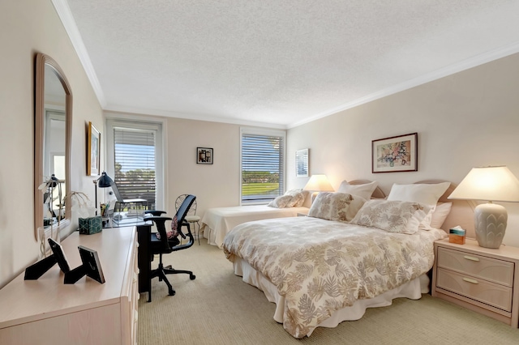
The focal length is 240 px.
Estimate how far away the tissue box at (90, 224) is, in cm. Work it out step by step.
Edges: (78, 225), (102, 225)
True span ≈ 19.7 cm
Span in pixels = 102 − 78 = 24 px
Distance from the camera = focal length × true span ÷ span in pixels = 240 × 19.7 ÷ 24 = 197.0 cm
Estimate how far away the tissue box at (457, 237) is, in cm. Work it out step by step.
Edges: (448, 236), (465, 236)
True span ≈ 17.3 cm
Span in pixels = 465 − 448 = 17 px
Distance from the camera = focal length × true span ÷ span in pixels = 240 × 17.3 ÷ 17 = 244.2 cm
